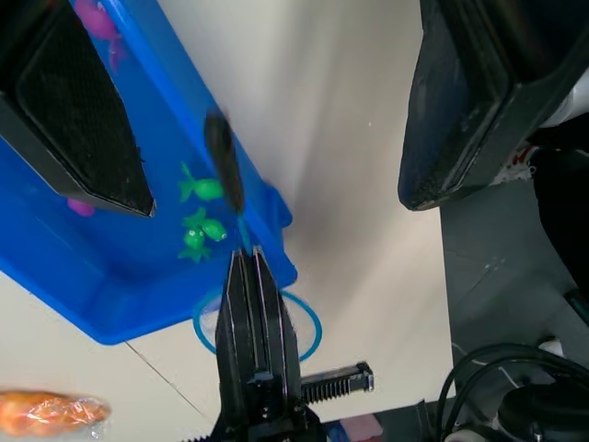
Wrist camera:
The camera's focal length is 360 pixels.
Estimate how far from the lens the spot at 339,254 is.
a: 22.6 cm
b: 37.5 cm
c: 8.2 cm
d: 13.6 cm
b: 37.5 cm

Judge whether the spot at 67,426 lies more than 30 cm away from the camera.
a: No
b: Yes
b: Yes

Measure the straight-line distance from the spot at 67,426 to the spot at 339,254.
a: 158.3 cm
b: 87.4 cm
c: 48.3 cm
c: 48.3 cm

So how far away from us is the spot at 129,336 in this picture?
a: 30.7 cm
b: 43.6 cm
a: 30.7 cm

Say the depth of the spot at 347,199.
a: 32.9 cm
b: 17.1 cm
a: 32.9 cm

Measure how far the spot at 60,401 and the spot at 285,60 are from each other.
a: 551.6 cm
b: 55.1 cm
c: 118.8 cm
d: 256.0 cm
b: 55.1 cm

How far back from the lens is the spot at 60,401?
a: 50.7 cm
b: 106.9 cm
a: 50.7 cm

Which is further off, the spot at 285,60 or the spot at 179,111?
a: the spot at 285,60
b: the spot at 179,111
a: the spot at 285,60

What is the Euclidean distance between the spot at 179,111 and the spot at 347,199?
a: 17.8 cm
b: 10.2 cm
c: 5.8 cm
a: 17.8 cm

